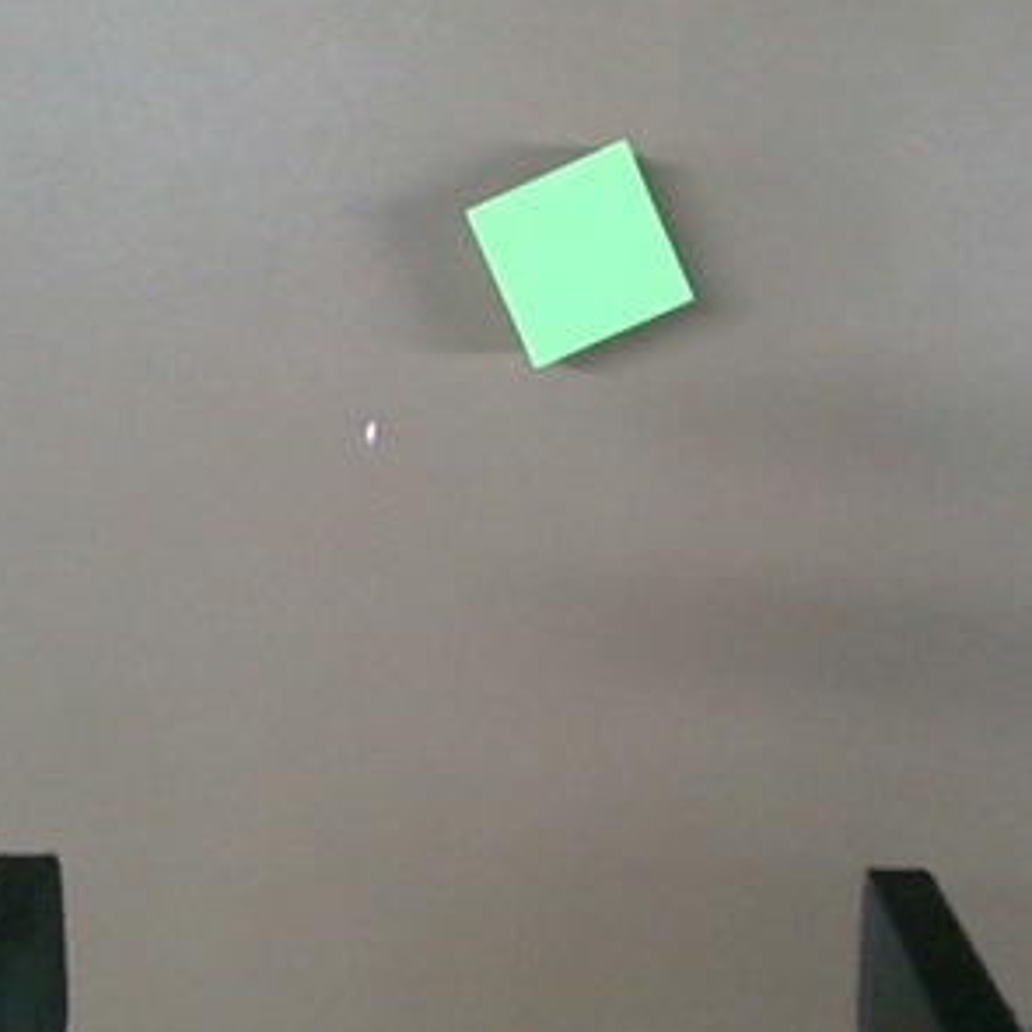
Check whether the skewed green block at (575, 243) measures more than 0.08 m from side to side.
No
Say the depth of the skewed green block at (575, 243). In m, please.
About 0.473 m
